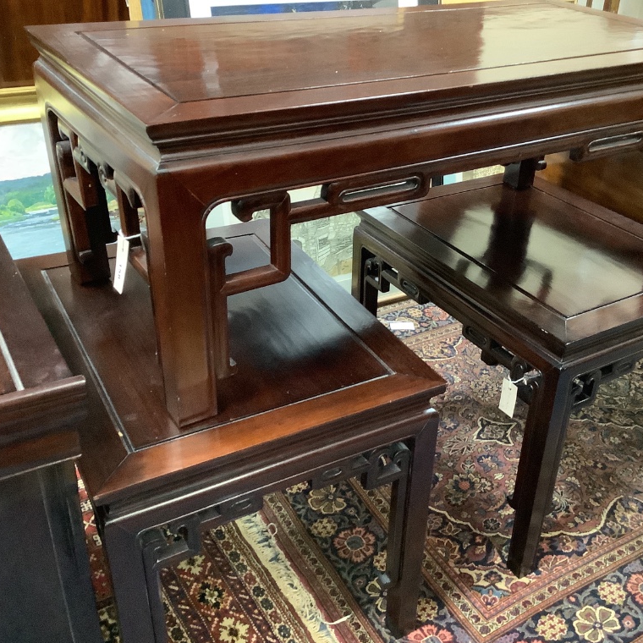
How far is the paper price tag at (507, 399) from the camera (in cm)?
131.4
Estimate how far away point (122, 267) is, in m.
1.01
